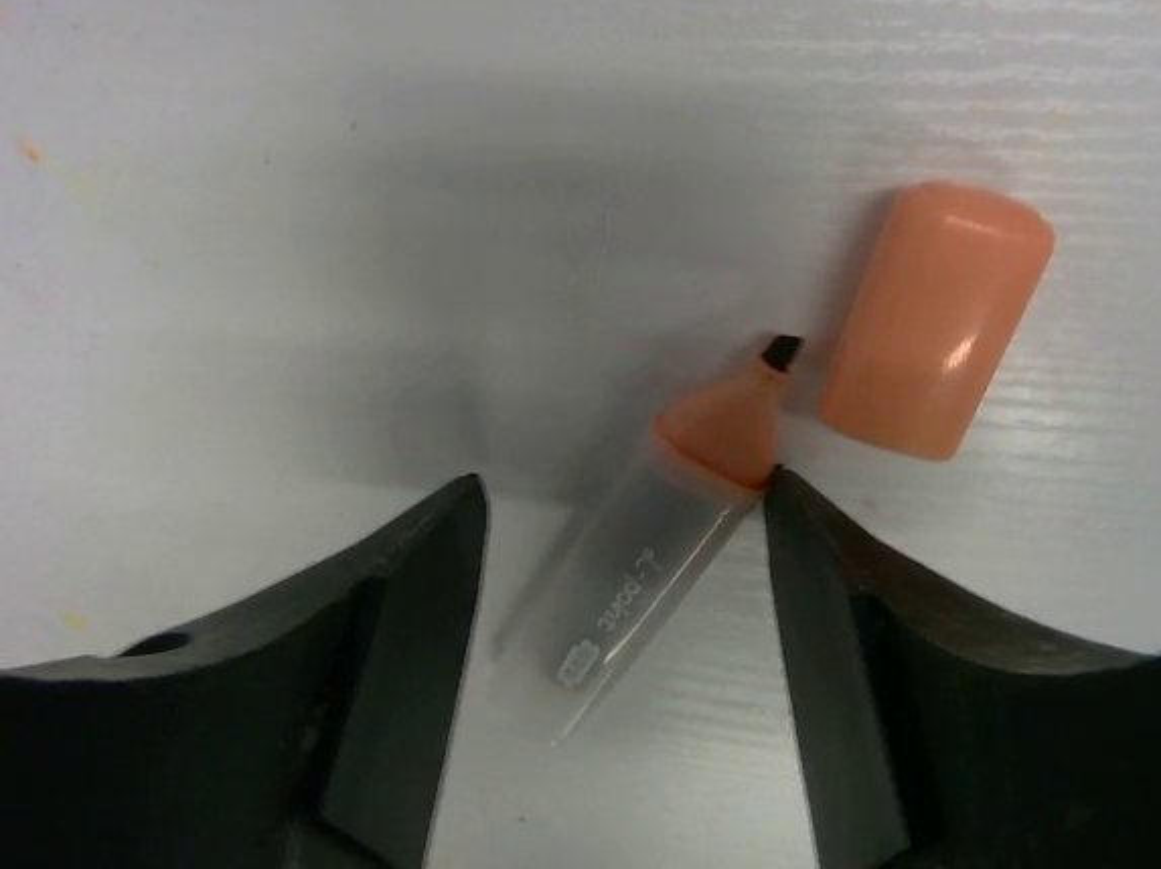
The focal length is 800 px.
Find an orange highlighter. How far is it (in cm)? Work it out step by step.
Position in the image: (700, 472)
Endpoints: (612, 492), (708, 564)
Size in the image = sqrt((708 - 612)**2 + (564 - 492)**2) = 120 px
True size ~ 2.2 cm
Distance from the camera = focal length * true size / size in the image = 800 * 2.2 / 120 = 14.7 cm
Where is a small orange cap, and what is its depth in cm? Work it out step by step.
Position in the image: (961, 256)
Endpoints: (886, 446), (986, 192)
Size in the image = sqrt((986 - 886)**2 + (446 - 192)**2) = 273 px
True size ~ 4.0 cm
Distance from the camera = focal length * true size / size in the image = 800 * 4.0 / 273 = 11.7 cm
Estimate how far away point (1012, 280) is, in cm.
11.4
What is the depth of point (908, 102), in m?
0.121
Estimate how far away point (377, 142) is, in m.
0.132
